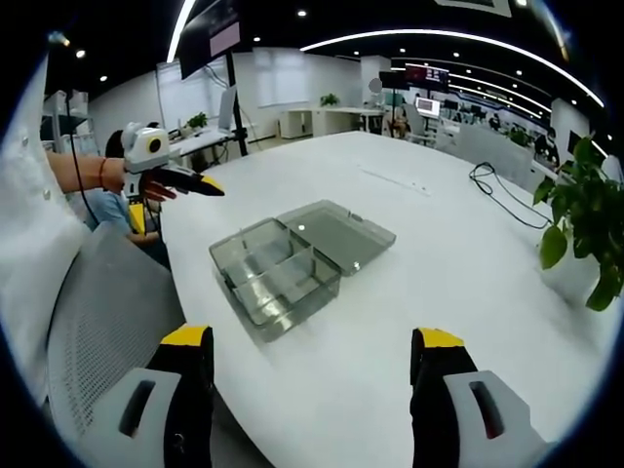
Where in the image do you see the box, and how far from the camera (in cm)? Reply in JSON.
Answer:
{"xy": [278, 274], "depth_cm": 23.9}

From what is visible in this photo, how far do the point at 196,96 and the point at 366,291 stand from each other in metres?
5.378

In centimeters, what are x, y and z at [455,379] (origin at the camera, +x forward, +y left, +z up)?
(6.9, -7.4, -7.3)

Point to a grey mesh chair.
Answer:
(97, 322)

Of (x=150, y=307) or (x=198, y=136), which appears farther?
(x=198, y=136)

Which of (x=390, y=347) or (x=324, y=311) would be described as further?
(x=324, y=311)

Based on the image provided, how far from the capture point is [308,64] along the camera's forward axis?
13.295ft

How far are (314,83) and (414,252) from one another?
19.394 ft

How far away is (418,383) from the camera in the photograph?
0.089 m

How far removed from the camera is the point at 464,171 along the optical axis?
64.0 cm

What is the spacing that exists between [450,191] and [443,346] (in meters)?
0.528

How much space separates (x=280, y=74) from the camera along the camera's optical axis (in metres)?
3.919

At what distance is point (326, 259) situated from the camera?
0.250 m

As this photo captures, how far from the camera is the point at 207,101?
3591 mm

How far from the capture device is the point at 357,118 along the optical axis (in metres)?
3.798

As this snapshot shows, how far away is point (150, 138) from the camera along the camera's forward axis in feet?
0.672

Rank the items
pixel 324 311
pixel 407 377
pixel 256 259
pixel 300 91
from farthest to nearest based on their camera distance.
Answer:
pixel 300 91, pixel 256 259, pixel 324 311, pixel 407 377

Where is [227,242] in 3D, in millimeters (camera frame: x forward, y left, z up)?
(289, 126, -5)

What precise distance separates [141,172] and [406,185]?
58.5cm
